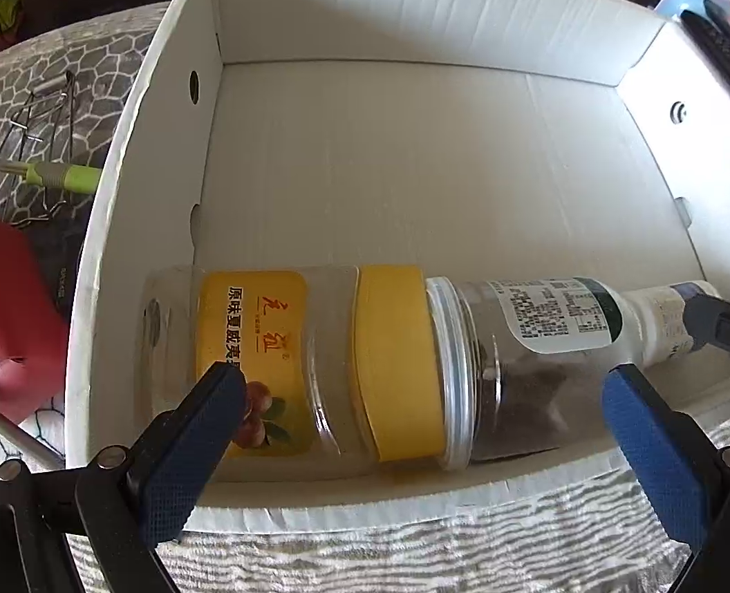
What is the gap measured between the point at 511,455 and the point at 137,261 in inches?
6.85

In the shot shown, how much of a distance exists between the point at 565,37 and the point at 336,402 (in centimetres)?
32.8

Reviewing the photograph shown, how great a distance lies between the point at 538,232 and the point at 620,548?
21.6cm

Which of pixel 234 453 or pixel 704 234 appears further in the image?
pixel 704 234

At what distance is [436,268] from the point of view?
0.253 m

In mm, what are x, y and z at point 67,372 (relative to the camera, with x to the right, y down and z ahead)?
(-105, 30, 122)

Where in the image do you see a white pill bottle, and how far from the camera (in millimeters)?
(662, 318), 196 millimeters

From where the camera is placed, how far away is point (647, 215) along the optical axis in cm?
27.8

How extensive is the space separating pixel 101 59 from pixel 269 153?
0.254m

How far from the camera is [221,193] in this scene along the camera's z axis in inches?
10.21

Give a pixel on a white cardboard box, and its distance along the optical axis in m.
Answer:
[151,90], 0.167 m

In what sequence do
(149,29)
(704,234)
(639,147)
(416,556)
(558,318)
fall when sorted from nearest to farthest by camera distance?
(558,318), (416,556), (704,234), (639,147), (149,29)

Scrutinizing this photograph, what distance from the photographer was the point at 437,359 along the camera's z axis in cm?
16.9

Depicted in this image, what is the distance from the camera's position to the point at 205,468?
0.295 ft

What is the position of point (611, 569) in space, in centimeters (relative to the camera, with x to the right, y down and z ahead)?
(13.7, 17.1, 18.5)

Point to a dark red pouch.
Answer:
(5, 311)

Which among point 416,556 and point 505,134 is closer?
point 416,556

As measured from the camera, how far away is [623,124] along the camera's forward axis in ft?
1.029

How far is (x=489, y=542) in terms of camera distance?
0.646 feet

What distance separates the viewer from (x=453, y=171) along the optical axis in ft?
0.912
